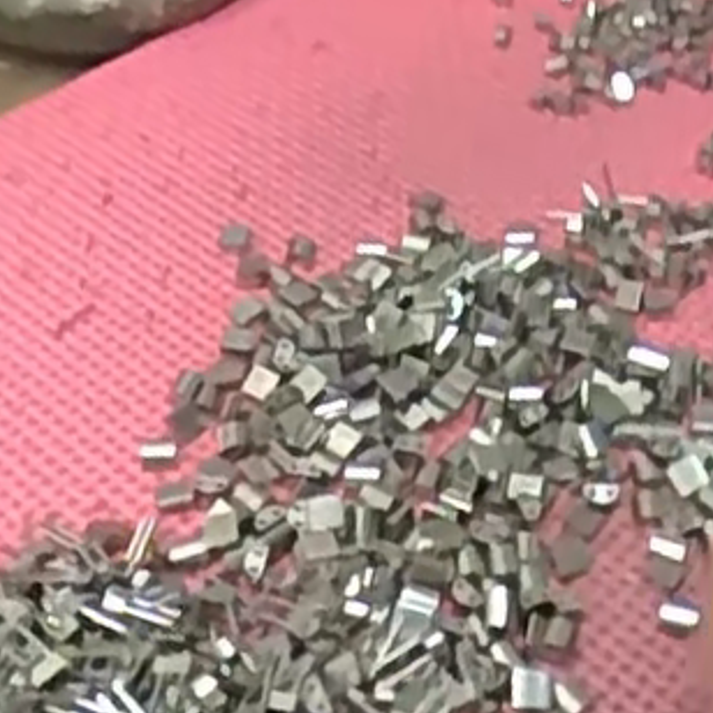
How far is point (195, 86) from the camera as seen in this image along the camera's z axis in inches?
14.71

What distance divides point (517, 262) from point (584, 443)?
0.053 meters

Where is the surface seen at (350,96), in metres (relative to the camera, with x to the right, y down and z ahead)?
(-0.001, -0.065, 0.373)

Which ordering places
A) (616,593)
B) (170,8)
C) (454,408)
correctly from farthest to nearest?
(170,8), (454,408), (616,593)

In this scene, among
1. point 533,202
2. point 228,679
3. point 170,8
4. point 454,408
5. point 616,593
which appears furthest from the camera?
point 170,8

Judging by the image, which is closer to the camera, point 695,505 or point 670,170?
point 695,505

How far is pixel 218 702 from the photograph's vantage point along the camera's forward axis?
23.6cm

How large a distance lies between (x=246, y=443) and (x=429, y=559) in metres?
0.044

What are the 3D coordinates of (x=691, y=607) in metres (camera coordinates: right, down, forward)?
(0.058, 0.044, 0.258)

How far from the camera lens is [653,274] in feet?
1.062

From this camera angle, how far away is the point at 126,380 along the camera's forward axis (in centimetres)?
29.9

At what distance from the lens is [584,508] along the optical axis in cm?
27.4

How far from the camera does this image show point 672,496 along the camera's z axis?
0.276m

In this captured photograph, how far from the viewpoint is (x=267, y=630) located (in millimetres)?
252

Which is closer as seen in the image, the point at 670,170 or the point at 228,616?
the point at 228,616

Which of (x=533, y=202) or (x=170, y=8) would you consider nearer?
(x=533, y=202)

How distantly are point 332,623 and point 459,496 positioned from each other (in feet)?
0.115

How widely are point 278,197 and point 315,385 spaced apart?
6.7cm

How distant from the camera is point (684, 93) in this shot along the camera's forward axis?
374mm

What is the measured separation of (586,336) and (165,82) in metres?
0.138

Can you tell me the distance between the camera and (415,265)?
31.9 cm

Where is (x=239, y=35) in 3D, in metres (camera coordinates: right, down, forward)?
(-0.031, -0.085, 0.393)

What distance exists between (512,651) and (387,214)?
0.121 m
